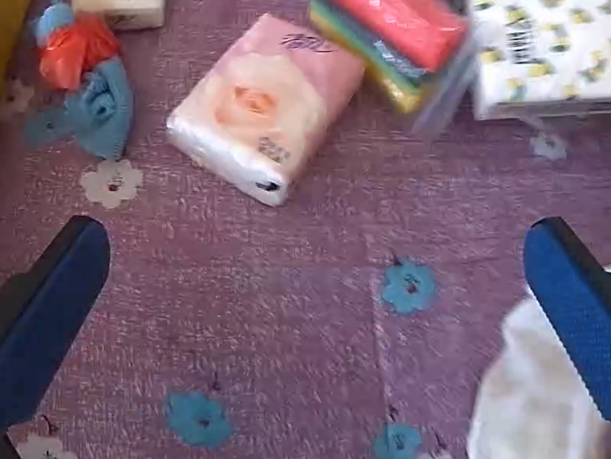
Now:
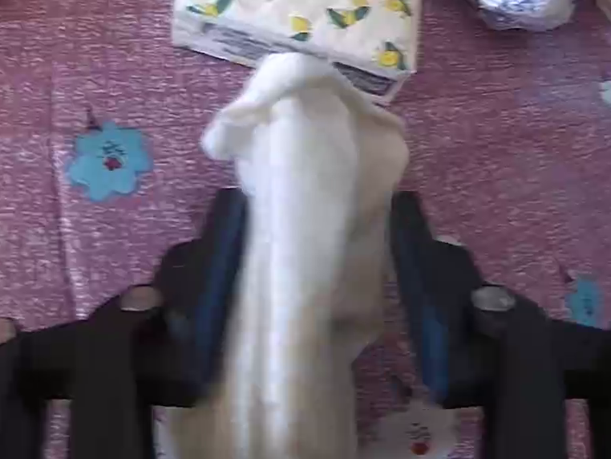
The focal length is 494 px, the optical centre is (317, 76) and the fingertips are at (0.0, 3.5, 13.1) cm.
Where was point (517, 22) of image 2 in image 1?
out of view
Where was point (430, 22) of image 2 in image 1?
[608, 185]
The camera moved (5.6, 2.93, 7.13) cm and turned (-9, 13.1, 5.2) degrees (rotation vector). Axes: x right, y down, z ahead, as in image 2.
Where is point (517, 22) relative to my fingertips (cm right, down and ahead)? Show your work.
Match in image 1: out of view, so can't triangulate
Estimated depth ≈ 17.4 cm
Right of the camera ≈ 7.5 cm
Down from the camera ≈ -2.0 cm
Offset = (right, down, depth) - fingertips = (7.5, -2.0, 17.4) - (0.0, 3.5, 13.1) = (7.5, -5.5, 4.3) cm
Would the fingertips close on that exact spot? no
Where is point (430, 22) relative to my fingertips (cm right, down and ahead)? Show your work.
Match in image 1: (608, 185)
Lens distortion: too large to triangulate
Estimated depth ≈ 18.9 cm
Right of the camera = (x - centre x) · depth / focal length = (430 - 317) · 18.9 / 494 = 4.3 cm
Down from the camera = (y - centre y) · depth / focal length = (22 - 76) · 18.9 / 494 = -2.1 cm
Offset = (right, down, depth) - fingertips = (4.3, -2.1, 18.9) - (0.0, 3.5, 13.1) = (4.3, -5.6, 5.8) cm
Would the fingertips close on that exact spot? no
